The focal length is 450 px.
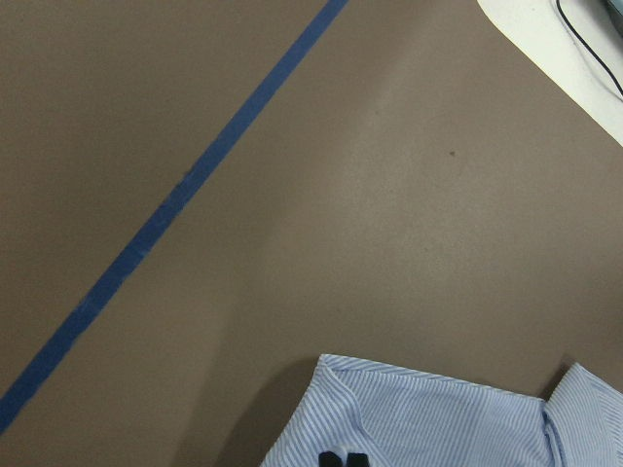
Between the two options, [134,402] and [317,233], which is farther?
[317,233]

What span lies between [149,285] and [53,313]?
1.70 inches

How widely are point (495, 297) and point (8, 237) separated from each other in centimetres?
27.8

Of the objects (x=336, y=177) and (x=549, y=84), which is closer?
(x=336, y=177)

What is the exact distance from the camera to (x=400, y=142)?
292 mm

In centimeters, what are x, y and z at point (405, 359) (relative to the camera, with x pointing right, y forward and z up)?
(5.5, 26.5, -7.2)

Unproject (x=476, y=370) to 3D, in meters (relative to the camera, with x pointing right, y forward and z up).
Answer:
(0.102, 0.281, -0.083)

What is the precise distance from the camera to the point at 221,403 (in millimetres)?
225

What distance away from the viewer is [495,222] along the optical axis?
0.308 meters

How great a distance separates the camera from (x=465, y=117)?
1.036 feet

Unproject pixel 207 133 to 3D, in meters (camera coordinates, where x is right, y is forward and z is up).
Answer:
(-0.057, 0.248, 0.056)

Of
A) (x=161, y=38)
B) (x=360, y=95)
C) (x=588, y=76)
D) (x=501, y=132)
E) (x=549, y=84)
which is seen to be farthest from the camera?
(x=588, y=76)

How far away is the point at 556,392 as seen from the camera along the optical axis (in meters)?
0.297

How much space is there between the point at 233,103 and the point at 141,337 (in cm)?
13.5

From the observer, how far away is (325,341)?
250 mm

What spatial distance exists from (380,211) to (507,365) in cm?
12.9

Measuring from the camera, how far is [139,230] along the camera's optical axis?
0.227 meters

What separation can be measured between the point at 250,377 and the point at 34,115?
0.168m

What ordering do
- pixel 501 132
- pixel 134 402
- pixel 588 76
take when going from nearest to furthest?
1. pixel 134 402
2. pixel 501 132
3. pixel 588 76

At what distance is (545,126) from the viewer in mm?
342

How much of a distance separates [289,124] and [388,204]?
0.256 ft

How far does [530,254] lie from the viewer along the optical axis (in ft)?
1.029

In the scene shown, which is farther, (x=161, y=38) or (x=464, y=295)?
(x=464, y=295)
